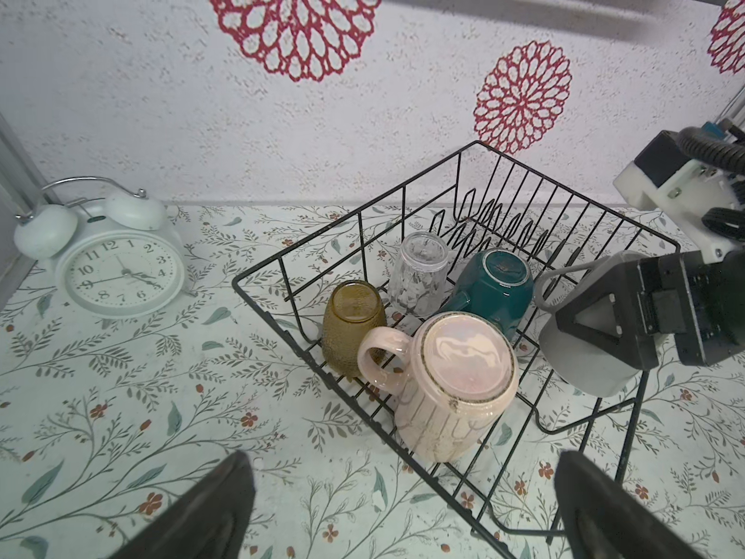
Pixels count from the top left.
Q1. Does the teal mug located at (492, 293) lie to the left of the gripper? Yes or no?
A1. no

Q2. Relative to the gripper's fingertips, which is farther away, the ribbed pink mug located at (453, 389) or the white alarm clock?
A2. the white alarm clock

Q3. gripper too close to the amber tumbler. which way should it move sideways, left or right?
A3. right

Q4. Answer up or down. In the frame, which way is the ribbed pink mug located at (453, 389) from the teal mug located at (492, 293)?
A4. down

